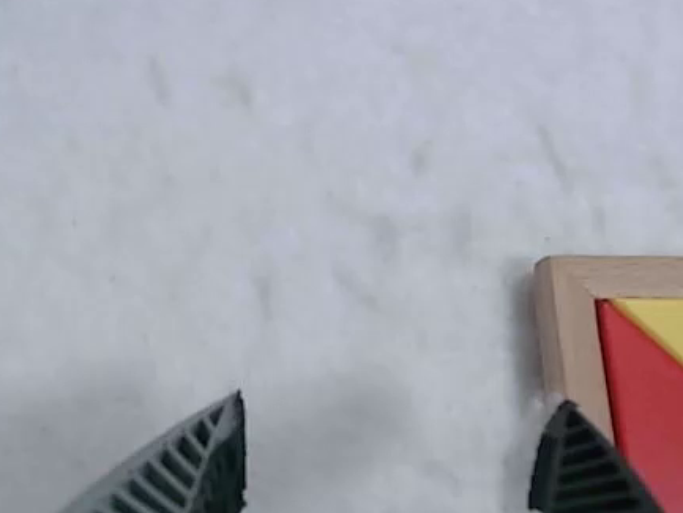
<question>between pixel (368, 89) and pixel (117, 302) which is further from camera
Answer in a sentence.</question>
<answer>Pixel (368, 89) is more distant.</answer>
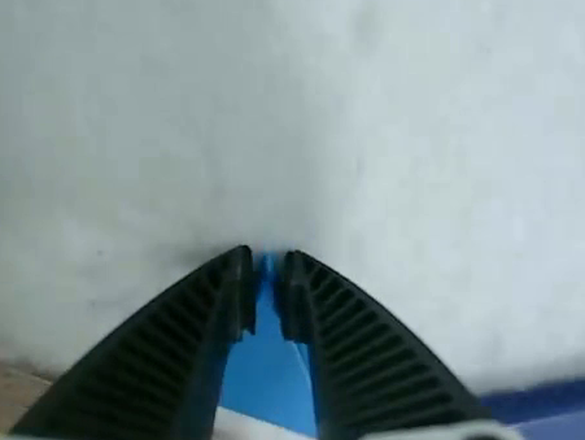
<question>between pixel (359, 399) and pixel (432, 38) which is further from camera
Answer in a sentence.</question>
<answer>Pixel (432, 38) is more distant.</answer>
